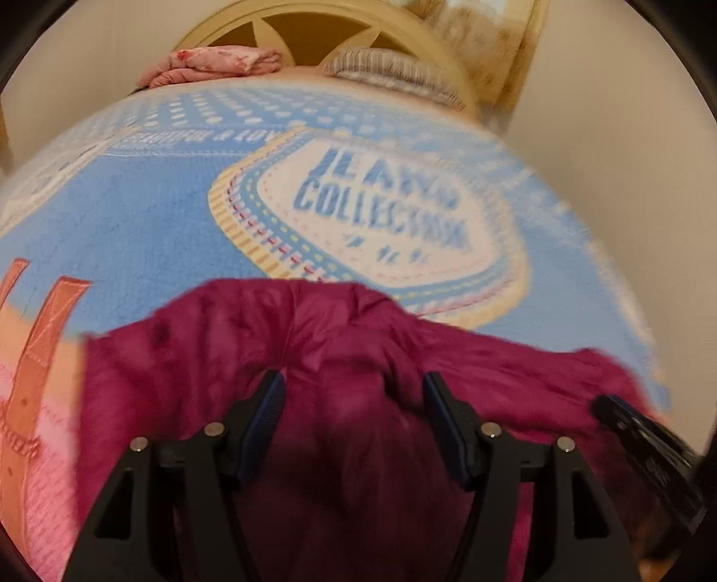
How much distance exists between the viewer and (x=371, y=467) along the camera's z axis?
0.086m

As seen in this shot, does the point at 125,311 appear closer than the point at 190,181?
Yes

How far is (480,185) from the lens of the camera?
34.2 centimetres

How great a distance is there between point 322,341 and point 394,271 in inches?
3.51

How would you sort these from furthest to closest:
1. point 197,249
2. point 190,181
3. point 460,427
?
point 190,181, point 197,249, point 460,427

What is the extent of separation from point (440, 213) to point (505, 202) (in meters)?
0.164

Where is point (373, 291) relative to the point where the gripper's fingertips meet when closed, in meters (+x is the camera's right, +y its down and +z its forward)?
(0.013, -0.039, 0.013)

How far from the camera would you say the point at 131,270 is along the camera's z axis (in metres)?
0.140

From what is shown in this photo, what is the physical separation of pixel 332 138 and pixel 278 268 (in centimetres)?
25.9

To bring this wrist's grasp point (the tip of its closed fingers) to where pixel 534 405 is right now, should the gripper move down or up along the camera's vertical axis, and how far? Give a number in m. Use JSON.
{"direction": "down", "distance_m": 0.023}

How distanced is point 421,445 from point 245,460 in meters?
0.068

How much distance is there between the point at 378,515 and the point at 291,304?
0.101m

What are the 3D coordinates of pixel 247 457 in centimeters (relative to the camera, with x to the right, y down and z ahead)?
(-2.9, 4.5, 6.4)

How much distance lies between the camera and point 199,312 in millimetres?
111

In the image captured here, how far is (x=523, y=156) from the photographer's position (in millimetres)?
1277

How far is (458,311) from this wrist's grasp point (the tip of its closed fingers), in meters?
0.095

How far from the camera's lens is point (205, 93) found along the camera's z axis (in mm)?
463

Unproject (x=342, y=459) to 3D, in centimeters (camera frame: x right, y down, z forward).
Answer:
(-0.3, 5.9, 8.9)

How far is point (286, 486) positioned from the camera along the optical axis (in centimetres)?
8.2

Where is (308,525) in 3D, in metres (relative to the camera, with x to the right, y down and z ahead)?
(-0.015, 0.083, 0.073)

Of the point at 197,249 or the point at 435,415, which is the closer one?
the point at 435,415

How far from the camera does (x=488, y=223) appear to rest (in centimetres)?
27.2

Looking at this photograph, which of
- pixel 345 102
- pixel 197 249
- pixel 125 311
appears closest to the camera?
pixel 125 311

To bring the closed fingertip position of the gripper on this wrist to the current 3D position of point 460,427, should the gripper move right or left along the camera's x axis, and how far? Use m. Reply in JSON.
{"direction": "right", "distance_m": 0.035}

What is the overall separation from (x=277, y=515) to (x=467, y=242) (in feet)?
0.826

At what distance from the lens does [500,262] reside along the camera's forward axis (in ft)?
0.759
